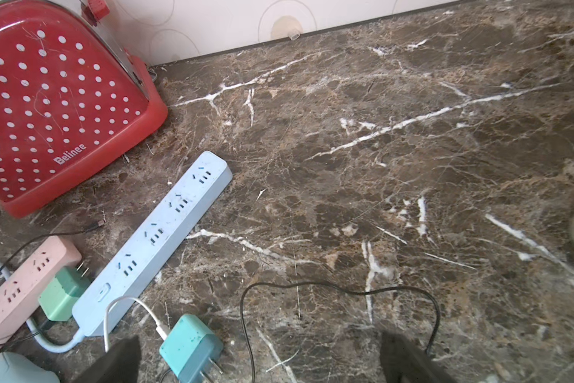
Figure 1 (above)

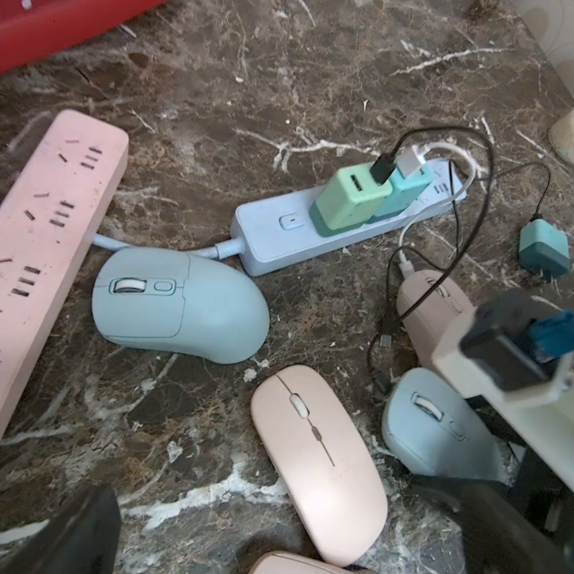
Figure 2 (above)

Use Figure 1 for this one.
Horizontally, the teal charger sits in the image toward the left.
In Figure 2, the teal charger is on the right.
